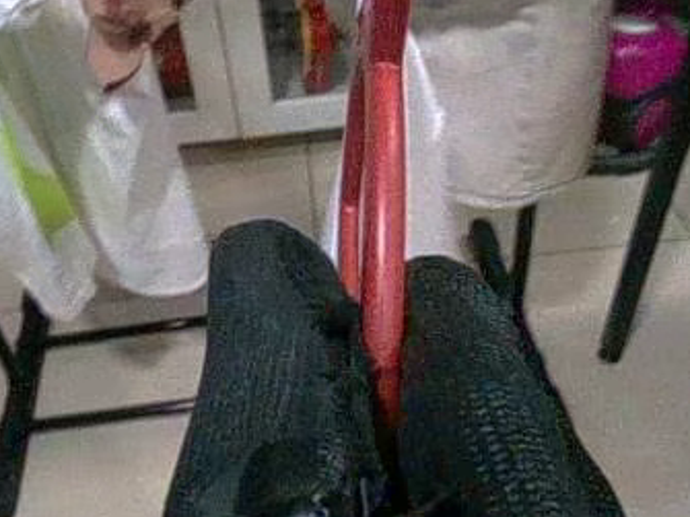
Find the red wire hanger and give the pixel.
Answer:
(386, 153)

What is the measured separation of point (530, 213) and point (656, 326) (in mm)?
256

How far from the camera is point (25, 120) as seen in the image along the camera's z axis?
0.75m

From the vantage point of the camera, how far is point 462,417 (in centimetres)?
6.7

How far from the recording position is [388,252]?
0.275ft

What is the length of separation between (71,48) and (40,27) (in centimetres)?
3.0

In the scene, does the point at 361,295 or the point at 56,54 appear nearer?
the point at 361,295

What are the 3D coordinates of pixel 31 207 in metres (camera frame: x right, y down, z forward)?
(-0.307, -0.051, 0.794)

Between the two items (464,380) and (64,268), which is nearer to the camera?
(464,380)

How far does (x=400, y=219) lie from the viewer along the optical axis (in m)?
0.09

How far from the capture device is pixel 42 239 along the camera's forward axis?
0.82 meters

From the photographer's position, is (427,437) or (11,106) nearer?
(427,437)

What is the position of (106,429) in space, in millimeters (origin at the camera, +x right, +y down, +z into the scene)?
(-301, 214, 1040)

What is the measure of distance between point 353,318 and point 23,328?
1.12m

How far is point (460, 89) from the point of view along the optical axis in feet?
2.59

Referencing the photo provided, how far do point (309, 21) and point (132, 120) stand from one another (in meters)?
0.63

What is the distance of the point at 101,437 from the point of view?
3.381 feet

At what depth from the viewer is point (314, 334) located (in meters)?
0.07
